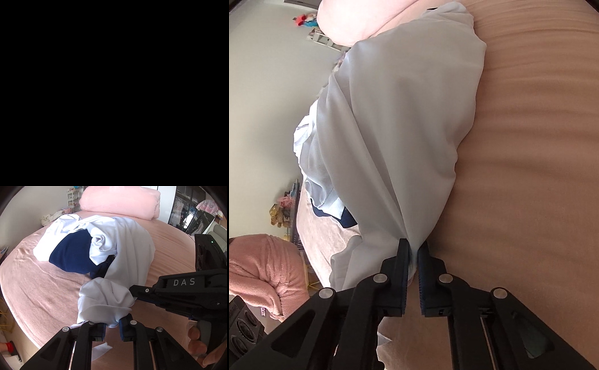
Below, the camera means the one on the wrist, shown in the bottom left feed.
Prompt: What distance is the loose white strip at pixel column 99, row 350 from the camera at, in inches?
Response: Around 3.7 inches.

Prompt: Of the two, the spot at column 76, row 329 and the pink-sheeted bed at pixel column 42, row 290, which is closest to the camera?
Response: The spot at column 76, row 329.

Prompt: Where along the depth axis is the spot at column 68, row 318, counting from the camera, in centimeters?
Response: Around 11.7 centimeters.

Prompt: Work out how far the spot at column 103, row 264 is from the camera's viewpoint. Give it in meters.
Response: Around 0.138 meters.

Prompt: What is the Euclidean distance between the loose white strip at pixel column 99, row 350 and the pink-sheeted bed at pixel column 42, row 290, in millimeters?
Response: Around 155 millimeters.

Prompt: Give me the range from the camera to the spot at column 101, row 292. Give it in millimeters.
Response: Around 105 millimeters.

